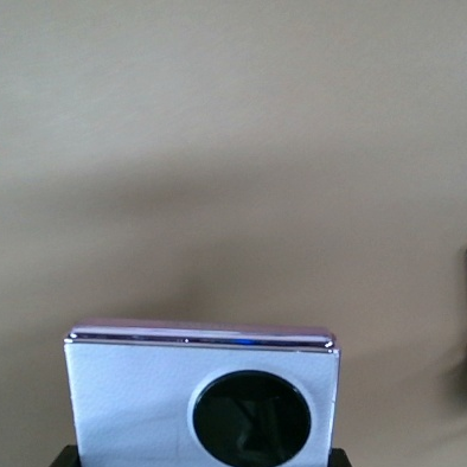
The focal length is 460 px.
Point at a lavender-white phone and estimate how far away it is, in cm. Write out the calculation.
Pixel: (203, 445)
Edge pixels: (77, 444), (330, 444)
Size in pixels = 330 - 77 = 253 px
Real size ≈ 7.3 cm
Depth = focal length * real size / size in pixels = 460 * 7.3 / 253 = 13.3 cm
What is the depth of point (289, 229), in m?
0.309
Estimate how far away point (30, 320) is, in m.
0.295
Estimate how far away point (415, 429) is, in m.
0.384
